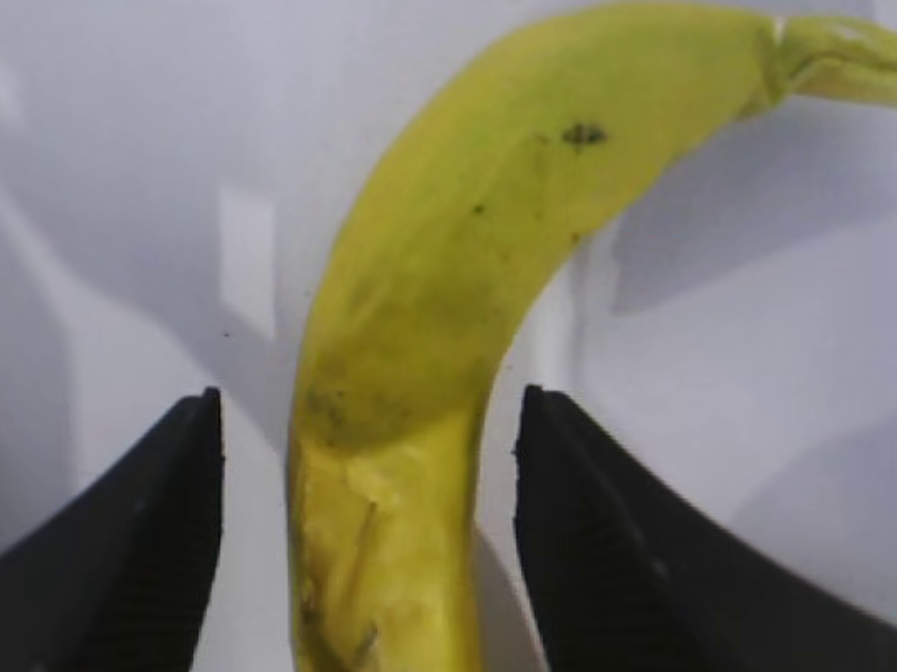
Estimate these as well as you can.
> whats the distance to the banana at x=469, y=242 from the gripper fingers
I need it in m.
Around 0.04 m
